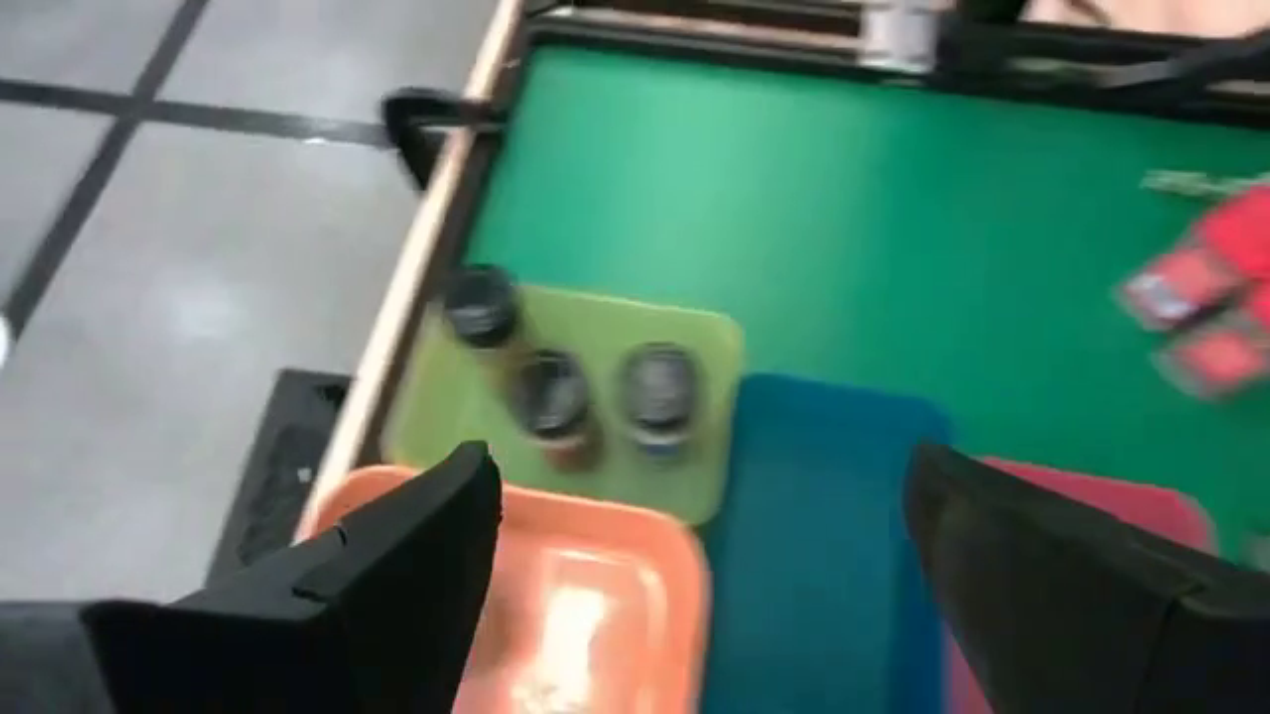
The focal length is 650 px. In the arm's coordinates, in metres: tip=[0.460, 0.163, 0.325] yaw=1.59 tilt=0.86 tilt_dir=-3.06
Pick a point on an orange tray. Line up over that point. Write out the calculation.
Orange tray: pixel (588, 645)
Going straight down, the gripper lands at: (699, 630)
Offset right in the picture ≈ -0.065 m
Offset up in the picture ≈ 0.001 m
Picture right, in the arm's axes = (cos(yaw), sin(yaw)) = (cos(1.59), sin(1.59)) = (-0.019, 1.000)
Picture up, in the arm's axes = (-sin(yaw), cos(yaw)) = (-1.000, -0.019)
Move = offset right · picture right + offset up · picture up = -0.065 · (-0.019, 1.000) + 0.001 · (-1.000, -0.019) = (0.000, -0.065) m
Goal = tip + move = (0.460, 0.163) + (0.000, -0.065) = (0.460, 0.098) m
Distance to move = √(0.000² + (-0.065)²) = 0.065 m
Lined up already (within 0.02 m)? 0.065 ≥ 0.02, so no
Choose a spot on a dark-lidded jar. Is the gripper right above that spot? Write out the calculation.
Dark-lidded jar: pixel (552, 409)
Going straight down, the gripper lands at: (699, 630)
Offset right in the picture ≈ -0.068 m
Offset up in the picture ≈ 0.100 m
Picture right, in the arm's axes = (cos(yaw), sin(yaw)) = (cos(1.59), sin(1.59)) = (-0.019, 1.000)
Picture up, in the arm's axes = (-sin(yaw), cos(yaw)) = (-1.000, -0.019)
Move = offset right · picture right + offset up · picture up = -0.068 · (-0.019, 1.000) + 0.100 · (-1.000, -0.019) = (-0.099, -0.070) m
Goal = tip + move = (0.460, 0.163) + (-0.099, -0.070) = (0.361, 0.093) m
Distance to move = √((-0.099)² + (-0.070)²) = 0.121 m
Lined up (within 0.02 m)? 0.121 ≥ 0.02, so no
